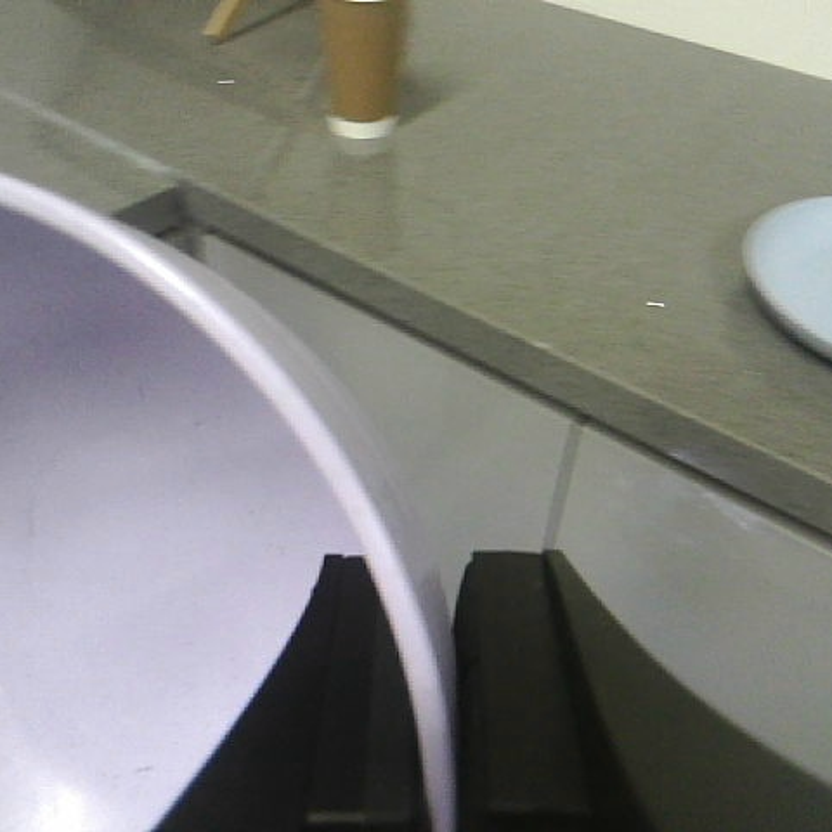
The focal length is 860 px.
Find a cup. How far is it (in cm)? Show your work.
Position in the image: (363, 30)
Edges: (328, 69), (399, 69)
Size in the image = 399 - 328 = 71 px
Real size: about 6.9 cm
Depth = focal length * real size / size in the image = 860 * 6.9 / 71 = 83.6 cm
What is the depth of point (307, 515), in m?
0.14
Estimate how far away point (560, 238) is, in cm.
72.9
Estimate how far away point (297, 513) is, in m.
0.14
